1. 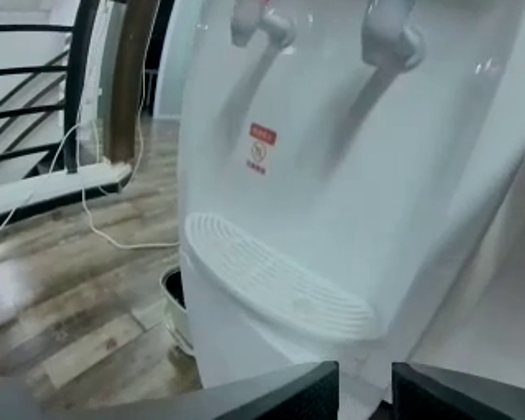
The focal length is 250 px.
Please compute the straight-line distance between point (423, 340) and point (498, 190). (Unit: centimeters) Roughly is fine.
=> Estimated: 11 cm.
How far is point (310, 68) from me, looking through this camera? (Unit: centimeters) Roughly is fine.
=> Roughly 18 cm from the viewpoint.
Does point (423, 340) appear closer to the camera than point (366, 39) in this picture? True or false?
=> False.
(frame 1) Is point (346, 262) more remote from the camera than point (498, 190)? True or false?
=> True.
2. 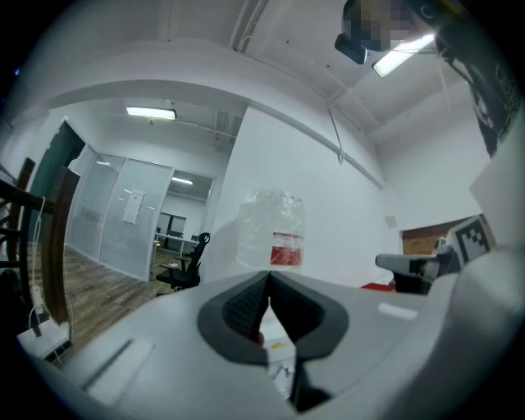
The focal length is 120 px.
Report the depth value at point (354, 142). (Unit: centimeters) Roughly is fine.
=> Looks like 137 cm.
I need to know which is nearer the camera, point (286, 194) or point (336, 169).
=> Point (286, 194) is closer.
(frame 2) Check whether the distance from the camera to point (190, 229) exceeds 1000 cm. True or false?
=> False.
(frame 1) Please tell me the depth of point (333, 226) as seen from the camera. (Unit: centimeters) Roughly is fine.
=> Approximately 19 cm.
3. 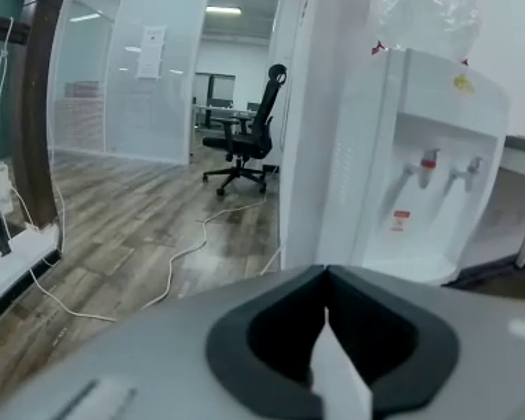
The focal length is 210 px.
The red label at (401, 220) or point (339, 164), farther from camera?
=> Point (339, 164), I'd say.
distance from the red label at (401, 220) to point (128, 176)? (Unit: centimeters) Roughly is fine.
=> Around 231 cm.
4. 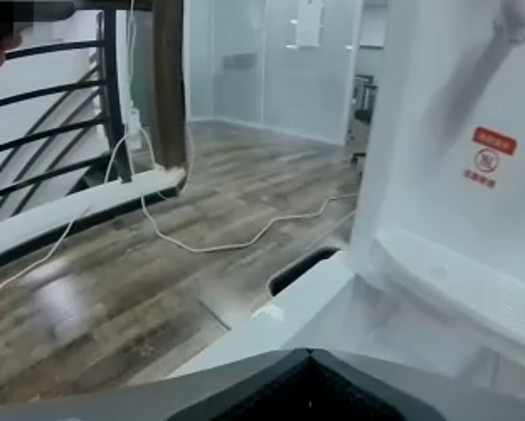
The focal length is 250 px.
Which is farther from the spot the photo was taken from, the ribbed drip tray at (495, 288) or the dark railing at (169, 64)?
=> The dark railing is further.
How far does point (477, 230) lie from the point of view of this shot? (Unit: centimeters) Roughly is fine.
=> 16 cm.
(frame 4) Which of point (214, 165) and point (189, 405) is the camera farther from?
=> Point (214, 165) is the more distant one.
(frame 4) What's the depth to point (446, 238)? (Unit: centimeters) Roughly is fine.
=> Around 19 cm.
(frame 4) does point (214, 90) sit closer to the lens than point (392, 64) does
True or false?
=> False.
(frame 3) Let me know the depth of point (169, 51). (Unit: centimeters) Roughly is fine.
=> 197 cm.
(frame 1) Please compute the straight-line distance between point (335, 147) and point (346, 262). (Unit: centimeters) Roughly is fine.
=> My estimate is 9 cm.
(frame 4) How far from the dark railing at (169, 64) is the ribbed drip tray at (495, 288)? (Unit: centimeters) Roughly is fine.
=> 147 cm
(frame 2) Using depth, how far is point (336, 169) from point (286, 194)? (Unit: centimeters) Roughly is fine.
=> About 96 cm.
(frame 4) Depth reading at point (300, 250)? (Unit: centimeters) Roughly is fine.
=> Somewhere near 94 cm.
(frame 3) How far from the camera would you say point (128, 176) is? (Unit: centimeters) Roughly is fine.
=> The camera is 198 cm from point (128, 176).
